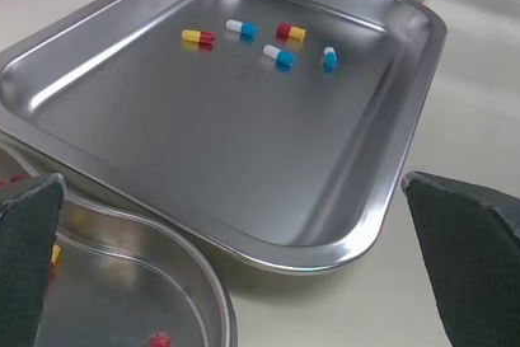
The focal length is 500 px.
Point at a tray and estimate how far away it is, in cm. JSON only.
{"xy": [273, 165], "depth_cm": 26.5}
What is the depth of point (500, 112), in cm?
32.8
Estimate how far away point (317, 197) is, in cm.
24.8
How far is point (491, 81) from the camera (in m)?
0.357
